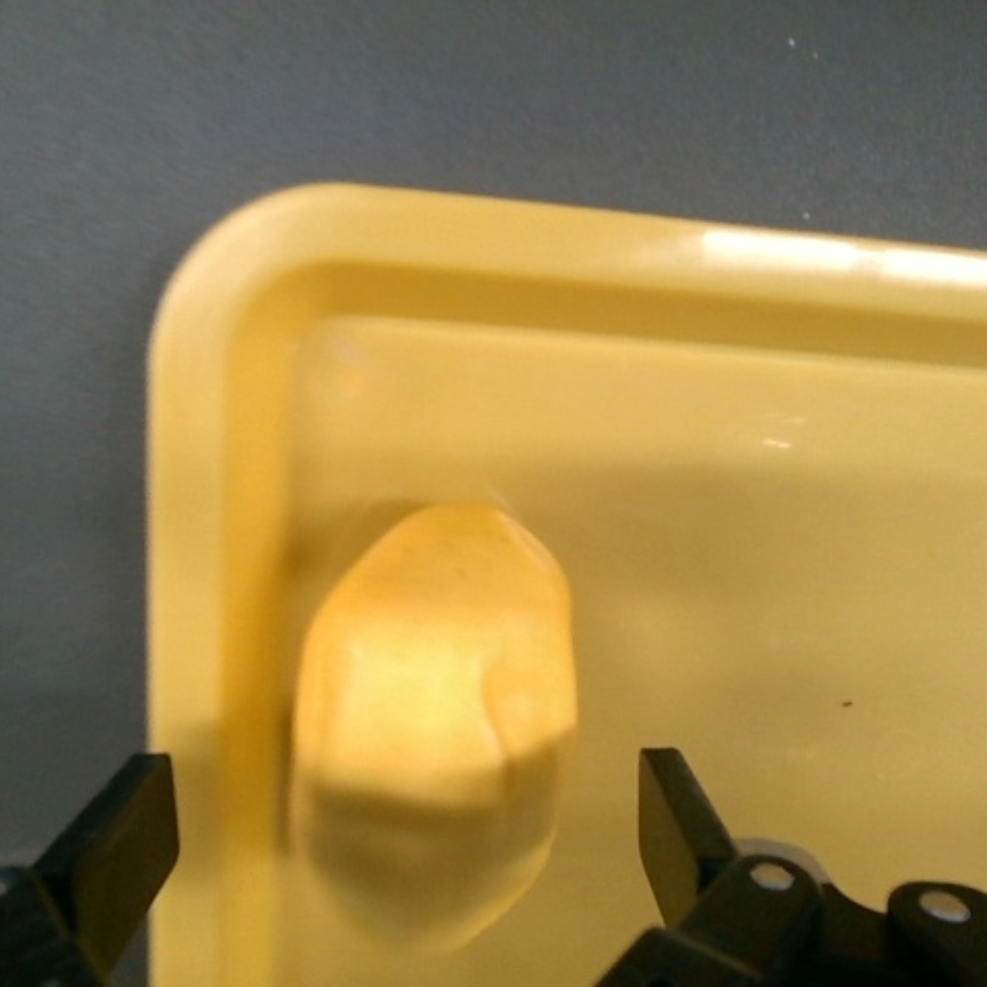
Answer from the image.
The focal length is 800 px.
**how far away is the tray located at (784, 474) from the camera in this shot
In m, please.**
About 0.200 meters from the camera.

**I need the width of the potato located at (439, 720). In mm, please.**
Roughly 61 millimeters.

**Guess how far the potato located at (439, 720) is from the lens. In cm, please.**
15.8 centimeters from the camera.

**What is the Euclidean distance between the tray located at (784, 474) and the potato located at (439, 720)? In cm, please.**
roughly 10.7 centimeters

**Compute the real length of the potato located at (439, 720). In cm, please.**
I make the potato located at (439, 720) about 9.6 centimeters.

